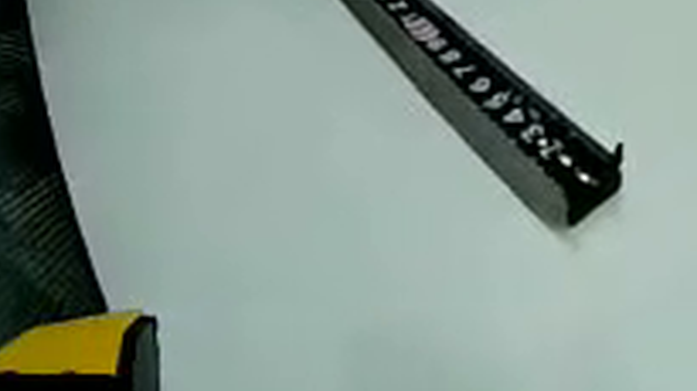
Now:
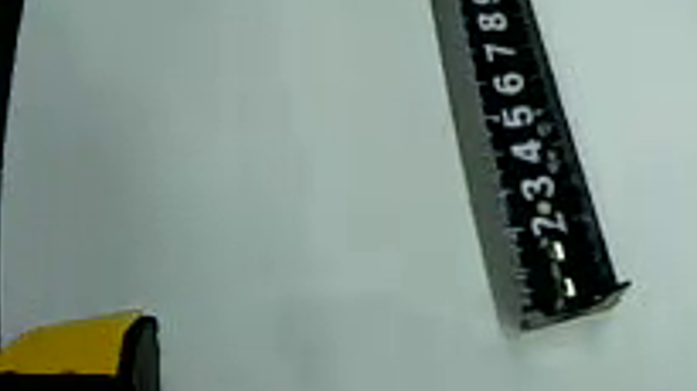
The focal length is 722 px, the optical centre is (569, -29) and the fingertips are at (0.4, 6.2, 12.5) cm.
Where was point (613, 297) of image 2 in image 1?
[618, 172]
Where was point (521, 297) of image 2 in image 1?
[557, 196]
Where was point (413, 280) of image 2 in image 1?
[462, 267]
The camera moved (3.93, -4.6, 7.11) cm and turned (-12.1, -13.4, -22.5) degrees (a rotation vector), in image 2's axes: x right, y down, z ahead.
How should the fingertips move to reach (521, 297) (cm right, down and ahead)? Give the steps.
Match in image 1: (557, 196)
Lens distortion: large, but it mostly cancels out here
Without the rotation = (557, 196) rotated by (12.1, 13.4, 22.5) degrees = (667, 53)
Disparity in y = 53 - 297 = -244 px
Pixels from centre = 53 - (-29) = 82 px
Depth = (focal length * move down - pixels from centre * move ahead) / disparity = (722 * (-4.6) - 82 * 7.11) / (-244) = (-3321.2 - 583.02) / (-244) = -3904.22 / (-244) = 16.0 cm
Right of the camera: about -1.1 cm
Down from the camera: about 7.8 cm
From the fingertips = (right, down, depth) - fingertips = (-1.1, 7.8, 16.0) - (0.4, 6.2, 12.5) = (-1.5, 1.6, 3.5) cm
Between the fingers? no
